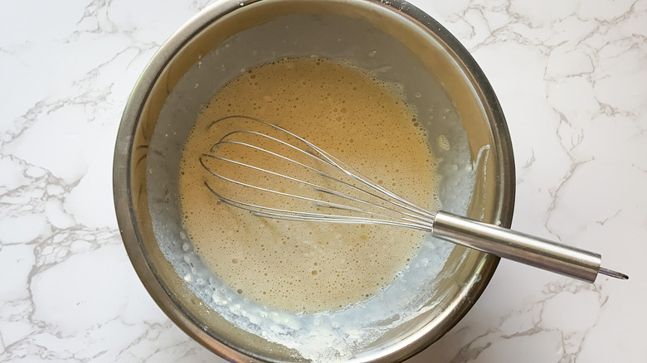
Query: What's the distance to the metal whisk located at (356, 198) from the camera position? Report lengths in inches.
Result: 18.6 in
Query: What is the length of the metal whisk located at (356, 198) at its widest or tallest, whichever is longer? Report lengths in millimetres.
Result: 265 mm
